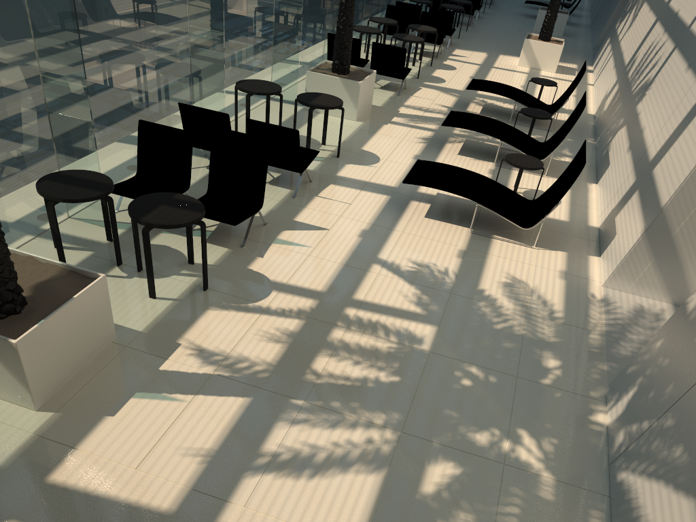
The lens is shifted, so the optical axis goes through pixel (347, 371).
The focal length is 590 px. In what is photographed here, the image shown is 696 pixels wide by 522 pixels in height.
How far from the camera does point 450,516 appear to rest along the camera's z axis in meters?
4.11

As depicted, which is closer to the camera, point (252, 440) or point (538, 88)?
point (252, 440)

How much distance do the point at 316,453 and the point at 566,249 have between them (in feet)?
16.0

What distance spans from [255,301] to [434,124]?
683cm

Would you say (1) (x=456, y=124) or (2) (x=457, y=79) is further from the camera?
(2) (x=457, y=79)

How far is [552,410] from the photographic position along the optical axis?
16.8 feet

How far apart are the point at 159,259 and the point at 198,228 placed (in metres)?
0.82

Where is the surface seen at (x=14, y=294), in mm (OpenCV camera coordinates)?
(-2362, -543, 4199)

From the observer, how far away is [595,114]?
12728 mm

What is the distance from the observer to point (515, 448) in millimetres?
4704

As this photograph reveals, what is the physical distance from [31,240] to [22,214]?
301mm

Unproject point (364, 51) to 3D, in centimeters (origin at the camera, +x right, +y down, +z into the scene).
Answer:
(41, -792, 1470)

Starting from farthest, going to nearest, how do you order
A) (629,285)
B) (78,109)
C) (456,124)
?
1. (456,124)
2. (629,285)
3. (78,109)

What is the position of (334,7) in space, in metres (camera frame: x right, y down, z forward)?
(-0.29, -7.55, 12.31)

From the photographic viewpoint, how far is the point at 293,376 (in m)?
5.05

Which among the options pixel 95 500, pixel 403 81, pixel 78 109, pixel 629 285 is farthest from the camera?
pixel 403 81

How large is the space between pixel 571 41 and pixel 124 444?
21043mm

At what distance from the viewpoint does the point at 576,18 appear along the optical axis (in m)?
23.8

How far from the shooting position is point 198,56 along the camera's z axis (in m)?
8.02

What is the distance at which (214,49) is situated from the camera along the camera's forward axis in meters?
7.90

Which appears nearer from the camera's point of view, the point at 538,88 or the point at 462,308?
the point at 462,308

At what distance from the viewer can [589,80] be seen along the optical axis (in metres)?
15.3

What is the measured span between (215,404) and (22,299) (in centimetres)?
158
